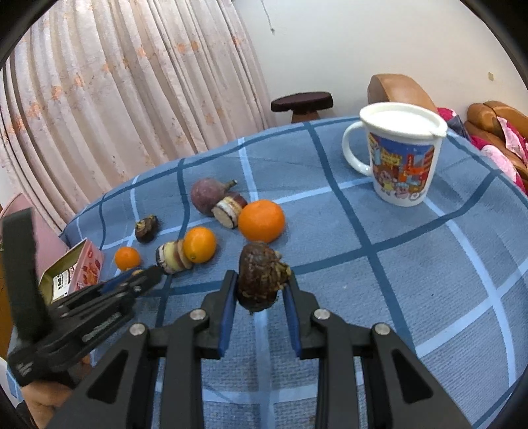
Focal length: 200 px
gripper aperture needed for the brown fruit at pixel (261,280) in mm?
24 mm
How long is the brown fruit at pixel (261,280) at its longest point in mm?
35 mm
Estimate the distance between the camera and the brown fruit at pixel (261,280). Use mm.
100 mm
